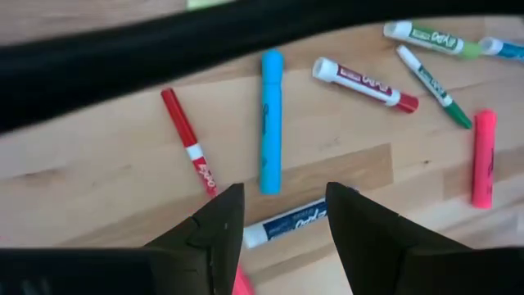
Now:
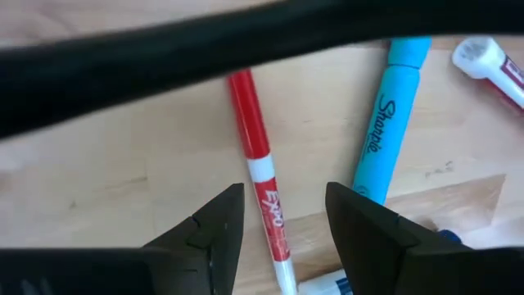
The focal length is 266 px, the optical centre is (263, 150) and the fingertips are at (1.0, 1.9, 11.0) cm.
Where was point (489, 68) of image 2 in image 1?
[330, 75]
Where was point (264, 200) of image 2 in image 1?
[199, 170]
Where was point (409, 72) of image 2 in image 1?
[274, 86]
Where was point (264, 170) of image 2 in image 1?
[195, 152]
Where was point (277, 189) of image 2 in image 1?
[206, 163]
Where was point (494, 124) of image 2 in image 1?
[363, 109]
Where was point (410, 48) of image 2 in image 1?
[271, 72]
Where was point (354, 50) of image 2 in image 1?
[237, 80]
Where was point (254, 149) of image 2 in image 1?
[185, 140]
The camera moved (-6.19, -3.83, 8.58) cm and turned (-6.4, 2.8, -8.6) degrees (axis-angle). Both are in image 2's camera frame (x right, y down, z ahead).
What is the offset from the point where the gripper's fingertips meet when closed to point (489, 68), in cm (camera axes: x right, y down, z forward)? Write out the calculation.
Match in image 1: (330, 75)
Lens distortion: small
Without the rotation = (330, 75) rotated by (6.4, -2.8, 8.6) degrees = (331, 53)
Shift in x = 331 - 489 = -158 px
Pixels from centre = 331 - 263 = 68 px
Depth = (focal length * move right - pixels from centre * move ahead) / shift = (266 * (-6.19) - 68 * 8.58) / (-158) = (-1646.54 - 583.44) / (-158) = -2229.98 / (-158) = 14.1 cm
Right of the camera = (x - centre x) * depth / focal length = (489 - 263) * 14.1 / 266 = 12.0 cm
Down from the camera = (y - centre y) * depth / focal length = (68 - 150) * 14.1 / 266 = -4.3 cm
From the fingertips = (right, down, depth) - fingertips = (12.0, -4.3, 14.1) - (1.0, 1.9, 11.0) = (11.0, -6.2, 3.1) cm
Between the fingers? no
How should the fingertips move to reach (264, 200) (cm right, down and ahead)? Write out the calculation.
Match in image 1: (199, 170)
Lens distortion: small
Without the rotation = (199, 170) rotated by (6.4, -2.8, 8.6) degrees = (185, 130)
Shift in x = 185 - 264 = -79 px
Pixels from centre = 185 - 263 = -78 px
Depth = (focal length * move right - pixels from centre * move ahead) / shift = (266 * (-6.19) - (-78) * 8.58) / (-79) = (-1646.54 - (-669.24)) / (-79) = -977.3 / (-79) = 12.4 cm
Right of the camera = (x - centre x) * depth / focal length = (264 - 263) * 12.4 / 266 = 0.0 cm
Down from the camera = (y - centre y) * depth / focal length = (200 - 150) * 12.4 / 266 = 2.3 cm
From the fingertips = (right, down, depth) - fingertips = (0.0, 2.3, 12.4) - (1.0, 1.9, 11.0) = (-1.0, 0.4, 1.4) cm
Between the fingers? maybe
